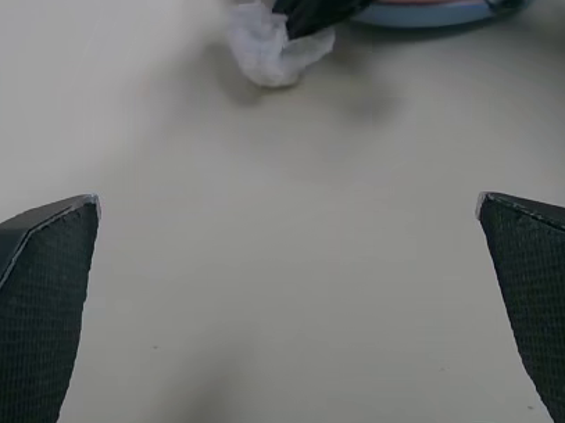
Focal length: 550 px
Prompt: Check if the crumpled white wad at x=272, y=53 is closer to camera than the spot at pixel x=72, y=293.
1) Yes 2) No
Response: 2)

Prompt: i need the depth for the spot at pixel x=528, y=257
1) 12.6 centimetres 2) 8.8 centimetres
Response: 2)

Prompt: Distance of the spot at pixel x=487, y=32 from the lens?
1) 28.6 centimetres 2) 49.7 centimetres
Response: 1)

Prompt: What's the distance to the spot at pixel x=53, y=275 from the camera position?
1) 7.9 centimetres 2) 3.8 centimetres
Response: 1)

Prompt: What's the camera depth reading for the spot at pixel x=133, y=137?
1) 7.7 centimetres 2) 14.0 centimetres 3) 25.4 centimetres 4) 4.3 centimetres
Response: 3)

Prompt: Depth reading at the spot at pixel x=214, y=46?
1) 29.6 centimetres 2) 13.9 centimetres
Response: 1)

